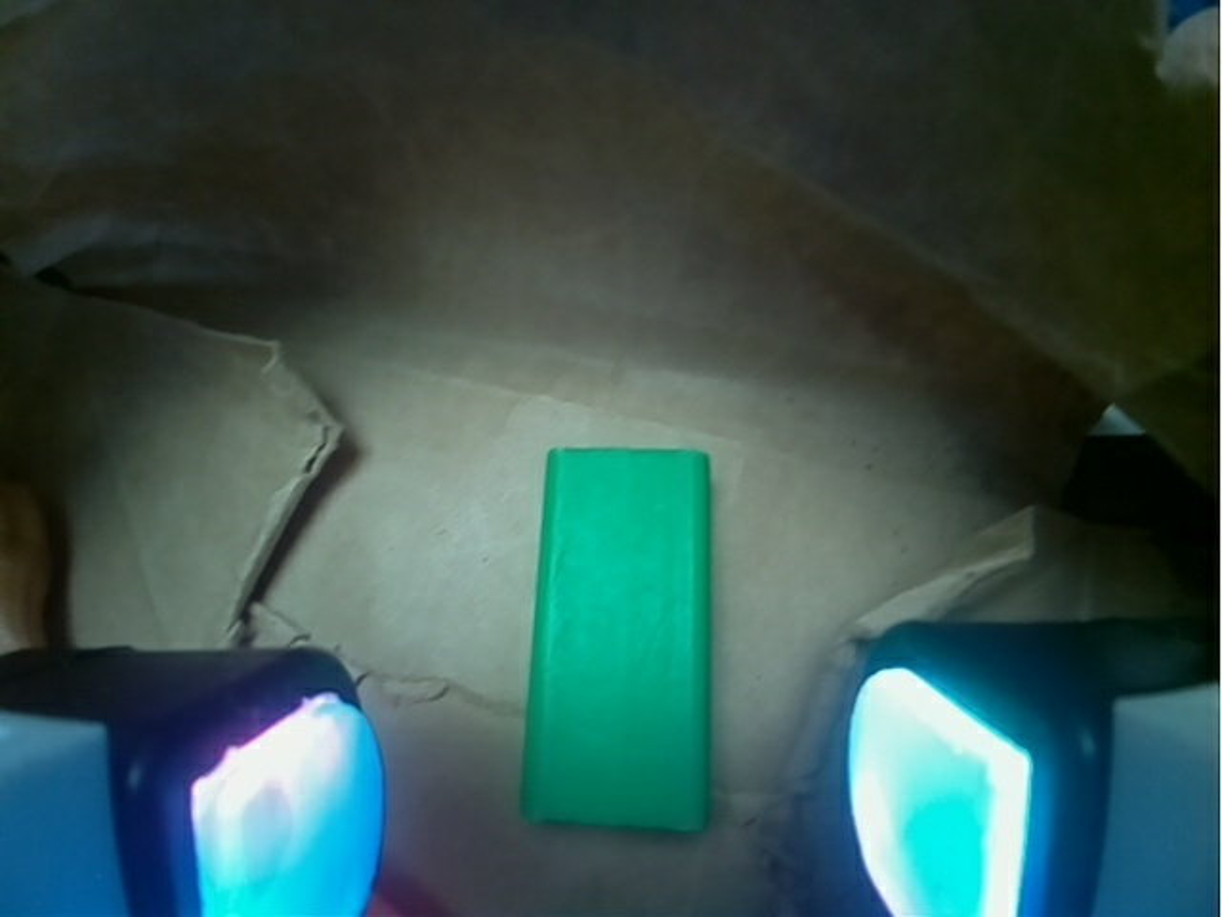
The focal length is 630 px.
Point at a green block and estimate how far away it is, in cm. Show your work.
Location: (617, 717)
Endpoints: (613, 824), (637, 452)
Size in pixels = sqrt((637 - 613)^2 + (824 - 452)^2) = 373 px
True size ≈ 6.1 cm
Depth = focal length * true size / size in pixels = 630 * 6.1 / 373 = 10.3 cm
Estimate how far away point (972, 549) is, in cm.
11.3
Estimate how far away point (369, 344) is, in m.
0.142
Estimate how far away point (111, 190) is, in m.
0.124
